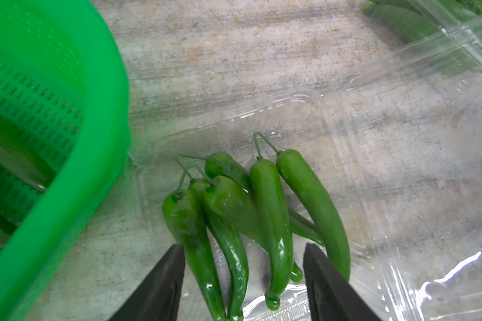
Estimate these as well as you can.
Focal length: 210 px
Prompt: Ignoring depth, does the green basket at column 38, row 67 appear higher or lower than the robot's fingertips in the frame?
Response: The green basket at column 38, row 67 is higher in the frame.

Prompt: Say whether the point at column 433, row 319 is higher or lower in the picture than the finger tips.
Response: In the picture, the point at column 433, row 319 appears lower than the finger tips.

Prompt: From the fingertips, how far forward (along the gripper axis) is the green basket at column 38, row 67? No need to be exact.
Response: 11 cm from the fingertips.

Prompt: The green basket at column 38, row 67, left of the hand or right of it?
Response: I'd say left.

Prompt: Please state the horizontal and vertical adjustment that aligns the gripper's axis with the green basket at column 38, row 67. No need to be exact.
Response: Move the gripper 17 cm left and 6 cm up.

